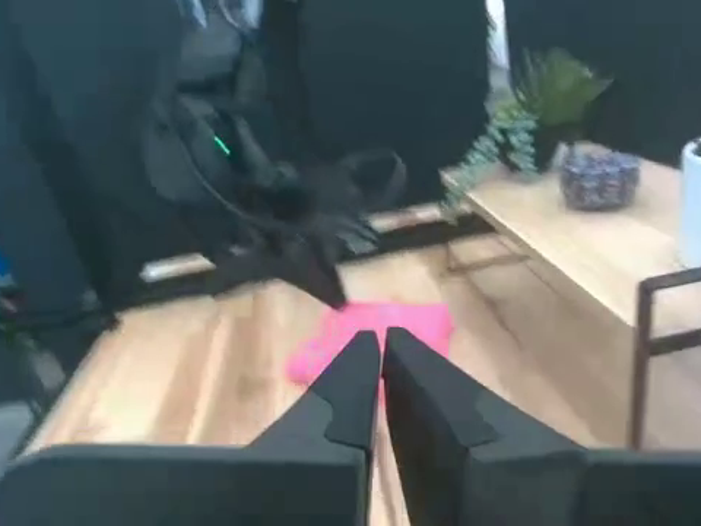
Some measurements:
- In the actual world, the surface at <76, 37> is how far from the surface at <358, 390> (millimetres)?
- My estimate is 753 millimetres.
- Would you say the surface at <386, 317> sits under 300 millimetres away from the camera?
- No.
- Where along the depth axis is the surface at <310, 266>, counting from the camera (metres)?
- Maybe 0.460 metres.
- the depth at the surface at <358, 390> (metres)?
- I'd estimate 0.073 metres.
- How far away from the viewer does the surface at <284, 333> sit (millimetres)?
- The surface at <284, 333> sits about 616 millimetres away.
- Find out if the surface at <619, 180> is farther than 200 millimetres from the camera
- Yes.
